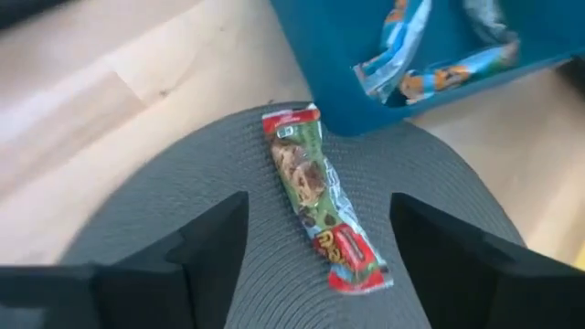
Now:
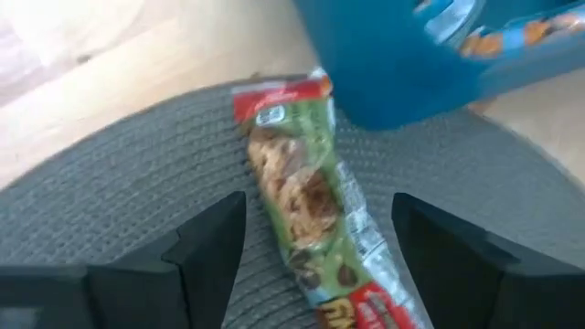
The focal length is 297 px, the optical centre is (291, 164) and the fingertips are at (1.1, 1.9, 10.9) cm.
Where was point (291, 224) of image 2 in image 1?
[299, 193]
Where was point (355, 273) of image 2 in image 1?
[334, 219]
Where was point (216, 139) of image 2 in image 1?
[249, 144]
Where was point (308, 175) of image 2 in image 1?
[308, 166]
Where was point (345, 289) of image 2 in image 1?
[328, 226]
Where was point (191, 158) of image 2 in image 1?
[234, 156]
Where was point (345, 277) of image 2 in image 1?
[328, 221]
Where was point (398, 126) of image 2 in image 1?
[359, 134]
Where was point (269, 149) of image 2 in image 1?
[284, 151]
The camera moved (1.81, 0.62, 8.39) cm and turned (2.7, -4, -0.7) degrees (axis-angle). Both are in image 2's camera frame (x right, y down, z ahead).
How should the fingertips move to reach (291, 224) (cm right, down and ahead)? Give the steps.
Match in image 1: (299, 193)
Lens distortion: small
With the camera's turn undone = (299, 193) rotated by (-2.7, 4, 0.7) degrees = (319, 208)
Disparity in x = 319 - 291 = 28 px
Pixels from centre = 319 - 291 = 28 px
Depth = (focal length · move right - pixels from centre · move ahead) / disparity = (297 · 1.81 - 28 · 8.39) / 28 = (537.57 - 234.92) / 28 = 302.65 / 28 = 10.8 cm
Right of the camera = (x - centre x) · depth / focal length = (291 - 291) · 10.8 / 297 = 0.0 cm
Down from the camera = (y - centre y) · depth / focal length = (224 - 164) · 10.8 / 297 = 2.2 cm
Offset = (right, down, depth) - fingertips = (0.0, 2.2, 10.8) - (1.1, 1.9, 10.9) = (-1.1, 0.3, -0.1) cm
Between the fingers? yes
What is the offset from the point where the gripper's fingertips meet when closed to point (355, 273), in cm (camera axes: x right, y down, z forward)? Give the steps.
Match in image 1: (334, 219)
Lens distortion: small
With the camera's turn undone = (334, 219) rotated by (-2.7, 4, 0.7) degrees = (355, 235)
Disparity in y = 235 - 273 = -38 px
Pixels from centre = 235 - 164 = 71 px
Depth = (focal length · move down - pixels from centre · move ahead) / disparity = (297 · 0.62 - 71 · 8.39) / (-38) = (184.14 - 595.69) / (-38) = -411.55 / (-38) = 10.8 cm
Right of the camera = (x - centre x) · depth / focal length = (355 - 291) · 10.8 / 297 = 2.3 cm
Down from the camera = (y - centre y) · depth / focal length = (273 - 164) · 10.8 / 297 = 4.0 cm
Offset = (right, down, depth) - fingertips = (2.3, 4.0, 10.8) - (1.1, 1.9, 10.9) = (1.2, 2.1, -0.1) cm
Between the fingers? no
